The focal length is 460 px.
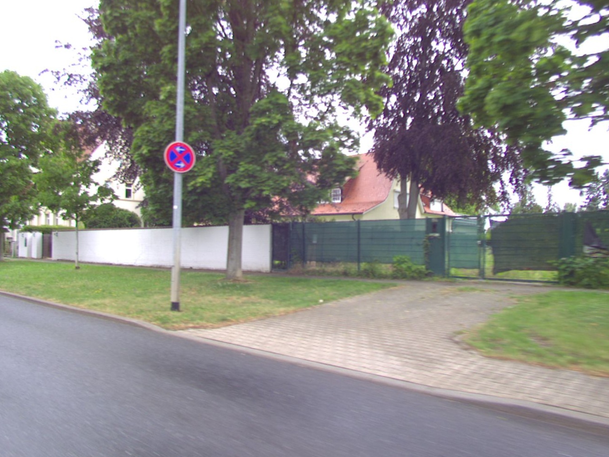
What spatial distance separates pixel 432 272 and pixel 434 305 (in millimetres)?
4977

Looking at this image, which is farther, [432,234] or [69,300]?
[432,234]

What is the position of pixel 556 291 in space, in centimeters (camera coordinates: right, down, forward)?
(530, 130, 967)

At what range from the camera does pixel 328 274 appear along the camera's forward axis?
16423 millimetres

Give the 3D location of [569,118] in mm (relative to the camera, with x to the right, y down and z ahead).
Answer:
(3921, -1578, 6816)

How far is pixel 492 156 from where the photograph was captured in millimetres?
28322

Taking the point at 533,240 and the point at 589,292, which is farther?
the point at 533,240

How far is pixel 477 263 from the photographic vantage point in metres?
13.2

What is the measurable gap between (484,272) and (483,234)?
3.41 feet

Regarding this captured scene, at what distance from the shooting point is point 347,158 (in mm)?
11245

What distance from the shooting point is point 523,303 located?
864cm

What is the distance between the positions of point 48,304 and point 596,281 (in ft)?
42.0

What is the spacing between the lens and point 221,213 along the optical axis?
450 inches

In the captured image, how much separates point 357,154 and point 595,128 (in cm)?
657

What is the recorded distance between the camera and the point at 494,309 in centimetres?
844

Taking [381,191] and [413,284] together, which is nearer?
[413,284]

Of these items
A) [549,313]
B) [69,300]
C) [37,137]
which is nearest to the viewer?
[549,313]

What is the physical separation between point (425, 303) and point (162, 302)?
5.82m

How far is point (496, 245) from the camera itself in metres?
12.9

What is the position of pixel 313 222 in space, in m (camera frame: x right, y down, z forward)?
(0.41, -0.24, 19.41)

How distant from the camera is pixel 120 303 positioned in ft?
33.9

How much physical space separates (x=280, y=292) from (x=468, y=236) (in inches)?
225

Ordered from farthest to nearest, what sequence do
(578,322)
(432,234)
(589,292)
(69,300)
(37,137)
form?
(37,137) > (432,234) > (69,300) > (589,292) > (578,322)
